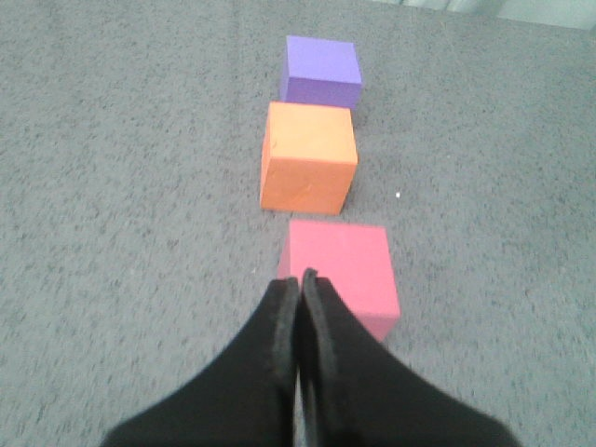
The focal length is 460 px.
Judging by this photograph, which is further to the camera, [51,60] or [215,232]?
[51,60]

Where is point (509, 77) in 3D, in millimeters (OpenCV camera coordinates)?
(242, -144, 529)

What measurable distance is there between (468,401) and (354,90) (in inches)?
9.58

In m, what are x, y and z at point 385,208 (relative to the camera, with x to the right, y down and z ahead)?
(0.070, 0.004, 0.372)

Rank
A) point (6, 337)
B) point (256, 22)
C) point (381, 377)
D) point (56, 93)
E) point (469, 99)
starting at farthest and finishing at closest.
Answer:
point (256, 22) → point (469, 99) → point (56, 93) → point (6, 337) → point (381, 377)

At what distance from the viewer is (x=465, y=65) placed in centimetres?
53.2

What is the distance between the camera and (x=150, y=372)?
265 mm

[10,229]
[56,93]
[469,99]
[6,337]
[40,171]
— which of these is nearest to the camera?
[6,337]

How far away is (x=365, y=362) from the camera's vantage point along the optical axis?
7.7 centimetres

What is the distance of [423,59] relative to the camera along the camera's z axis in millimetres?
529

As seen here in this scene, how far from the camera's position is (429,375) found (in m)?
0.288

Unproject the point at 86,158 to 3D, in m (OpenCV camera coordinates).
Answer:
(-0.167, -0.035, 0.361)

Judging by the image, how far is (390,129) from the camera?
0.438 m

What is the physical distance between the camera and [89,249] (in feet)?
1.019

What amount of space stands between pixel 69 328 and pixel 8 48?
0.304m

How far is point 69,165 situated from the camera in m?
0.355

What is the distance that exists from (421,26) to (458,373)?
440 millimetres

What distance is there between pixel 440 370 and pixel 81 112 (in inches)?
13.64

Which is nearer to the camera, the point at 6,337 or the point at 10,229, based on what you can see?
the point at 6,337

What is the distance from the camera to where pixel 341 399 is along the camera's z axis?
66 mm

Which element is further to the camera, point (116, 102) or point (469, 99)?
point (469, 99)

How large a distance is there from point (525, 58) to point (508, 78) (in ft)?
0.200

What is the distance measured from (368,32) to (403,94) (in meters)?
0.119
